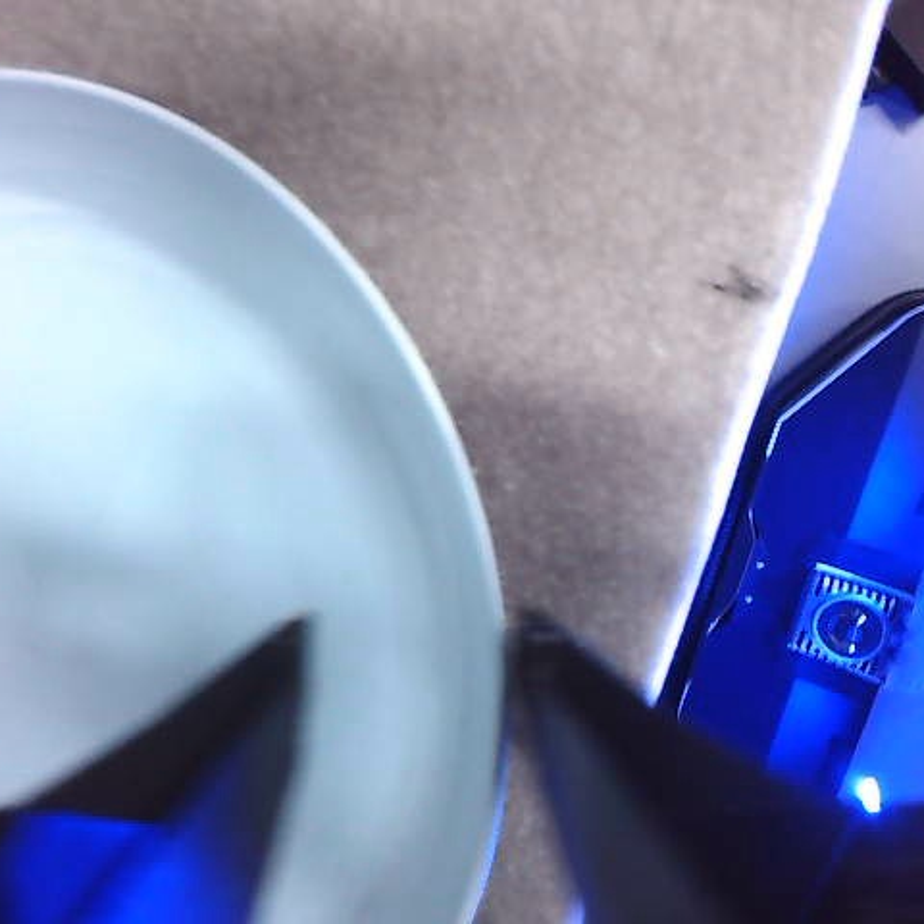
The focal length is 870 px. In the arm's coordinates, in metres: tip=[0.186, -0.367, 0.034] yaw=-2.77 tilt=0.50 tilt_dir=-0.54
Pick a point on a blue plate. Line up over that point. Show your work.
Blue plate: pixel (76, 501)
Where the gripper would land: (443, 625)
Gap right in the image ≈ -0.071 m
Gap up in the image ≈ 0.021 m
Image right, in the arm's axes = (cos(yaw), sin(yaw)) = (cos(-2.77), sin(-2.77)) = (-0.932, -0.363)
Image up, in the arm's axes = (-sin(yaw), cos(yaw)) = (0.363, -0.932)
Move = gap right × image right + gap up × image up = -0.071 × (-0.932, -0.363) + 0.021 × (0.363, -0.932) = (0.074, 0.006) m
New position = tip + move = (0.186, -0.367) + (0.074, 0.006) = (0.260, -0.361) m
Distance to move = √(0.074² + 0.006²) = 0.074 m
Lined up before the move (within 0.02 m)? 0.074 ≥ 0.02, so no
